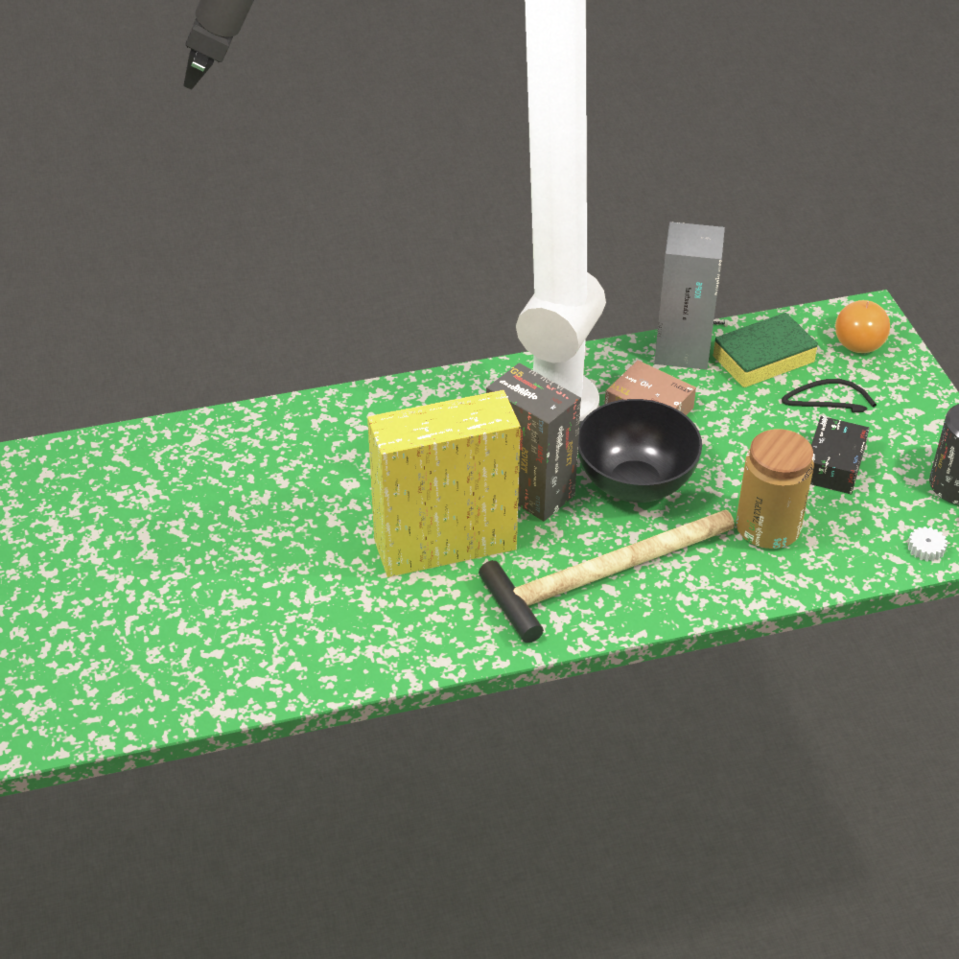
Q1. closest to cam between the hammer at 590,571 and the point at 681,934?
A1. The hammer at 590,571.

Q2. What's the depth of the jar at 775,488 in this frame?
A2. Approx. 2.0 m.

Q3. Find the distance between the box at 689,294 and the camera.
A3. Approx. 2.2 m.

Q4. Please compute the straight-line distance between the jar at 775,488 and the box at 689,294.
A4. Approx. 0.3 m.

